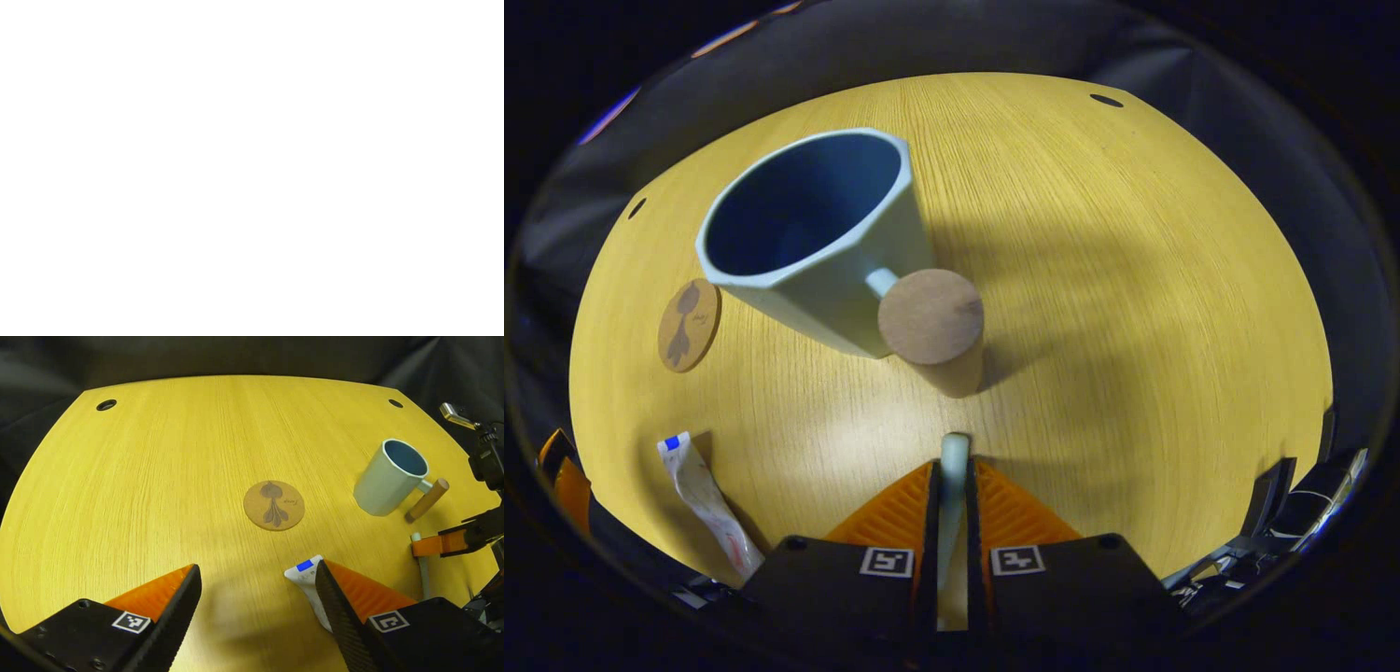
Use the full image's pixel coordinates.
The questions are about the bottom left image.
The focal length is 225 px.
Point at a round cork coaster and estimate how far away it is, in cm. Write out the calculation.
Position in the image: (273, 505)
Endpoints: (243, 506), (304, 506)
Apparent span = 304 - 243 = 61 px
Actual span ≈ 7.3 cm
Depth = focal length × actual span / apparent span = 225 × 7.3 / 61 = 26.9 cm
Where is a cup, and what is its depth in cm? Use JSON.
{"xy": [390, 477], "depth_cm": 21.5}
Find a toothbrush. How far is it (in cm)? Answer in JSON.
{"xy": [422, 565], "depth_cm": 20.3}
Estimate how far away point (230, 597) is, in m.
0.179
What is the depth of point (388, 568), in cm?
20.9
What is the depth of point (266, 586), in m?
0.192
